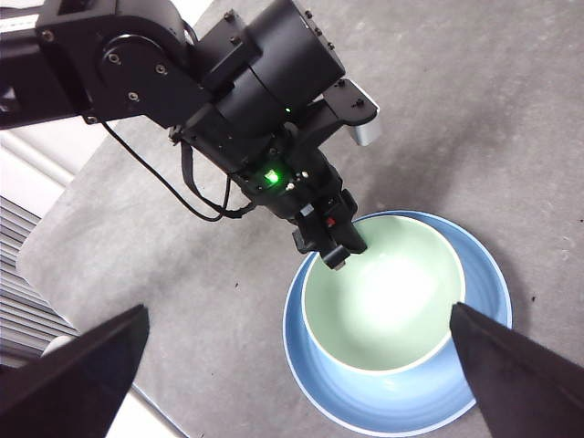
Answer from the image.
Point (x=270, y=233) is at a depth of 0.489 m.
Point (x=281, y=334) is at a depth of 0.417 m.
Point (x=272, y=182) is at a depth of 0.290 m.
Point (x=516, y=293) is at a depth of 0.342 m.
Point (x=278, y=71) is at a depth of 0.237 m.
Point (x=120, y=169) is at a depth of 0.707 m.
